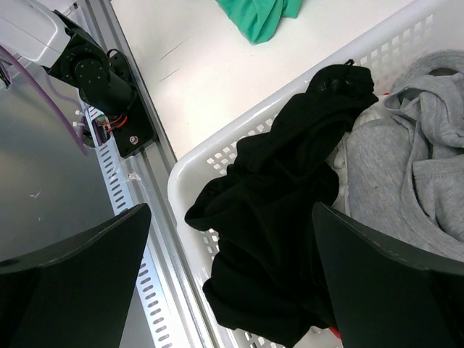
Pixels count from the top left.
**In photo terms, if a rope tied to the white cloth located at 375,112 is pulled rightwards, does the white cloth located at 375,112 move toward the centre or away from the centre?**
Away from the centre

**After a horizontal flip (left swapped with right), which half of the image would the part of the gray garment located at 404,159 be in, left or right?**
Left

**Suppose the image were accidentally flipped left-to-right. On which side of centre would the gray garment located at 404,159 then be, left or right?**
Left

